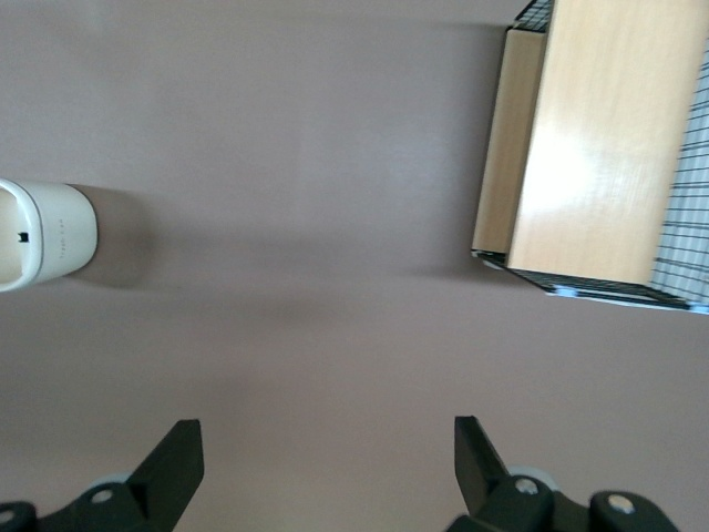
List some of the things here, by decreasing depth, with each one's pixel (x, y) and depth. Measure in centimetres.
- white cylindrical container: [49, 231], 48.9 cm
- light wooden box: [591, 134], 42.4 cm

